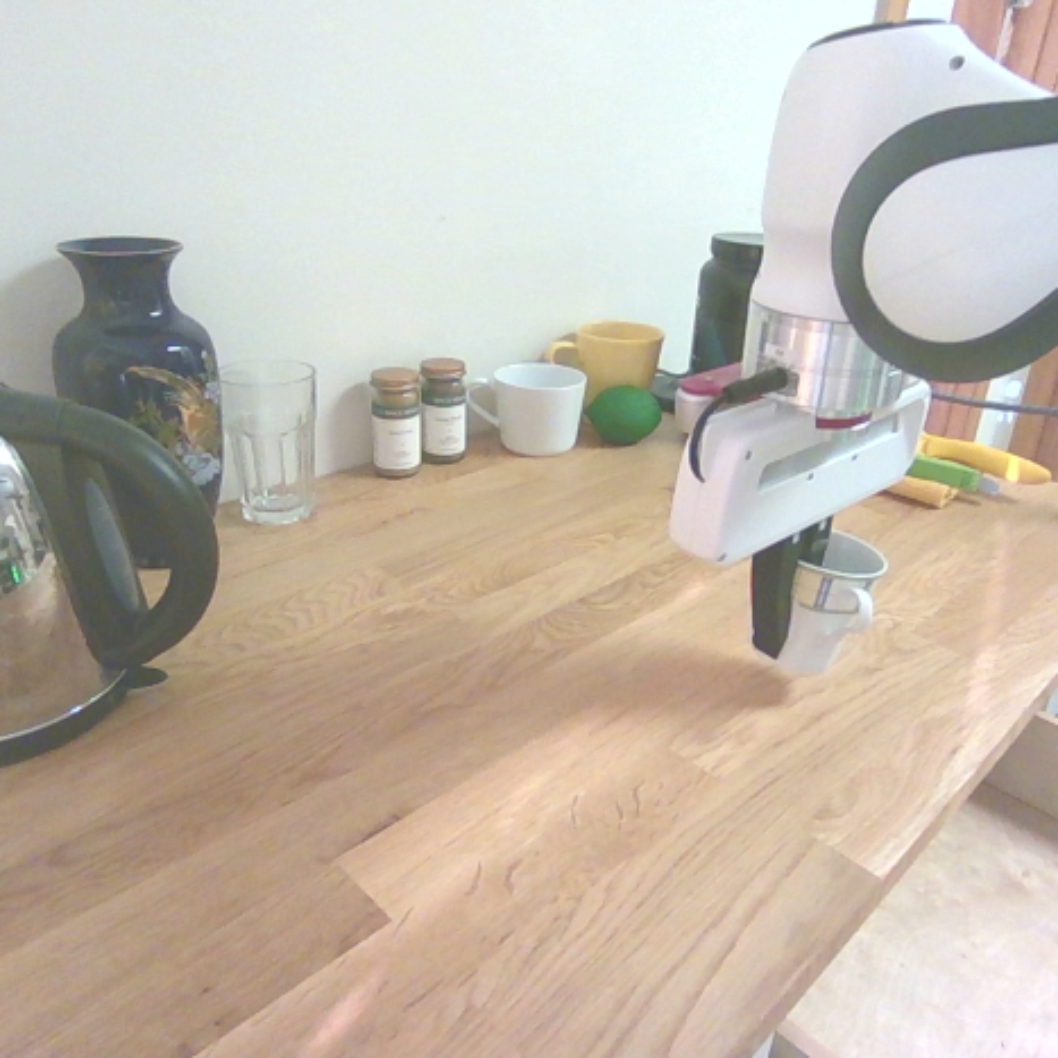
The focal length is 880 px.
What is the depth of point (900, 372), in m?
0.463
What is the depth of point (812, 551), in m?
0.541
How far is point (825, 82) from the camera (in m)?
0.404
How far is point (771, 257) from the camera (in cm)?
45.5
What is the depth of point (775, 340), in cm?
45.8
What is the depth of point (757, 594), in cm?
55.5
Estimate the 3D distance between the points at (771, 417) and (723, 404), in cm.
2.8
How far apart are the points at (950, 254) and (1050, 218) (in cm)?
3.1
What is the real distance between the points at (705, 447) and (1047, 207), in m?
0.186
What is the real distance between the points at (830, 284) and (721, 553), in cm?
14.5
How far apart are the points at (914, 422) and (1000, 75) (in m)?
0.214
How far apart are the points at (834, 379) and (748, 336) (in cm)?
5.5
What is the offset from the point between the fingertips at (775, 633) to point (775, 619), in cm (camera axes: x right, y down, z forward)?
-0.5, -1.1, -2.1
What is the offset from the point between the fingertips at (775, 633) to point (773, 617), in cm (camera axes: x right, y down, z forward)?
-0.7, -1.3, -2.0
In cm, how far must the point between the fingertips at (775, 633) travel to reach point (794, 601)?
3.4
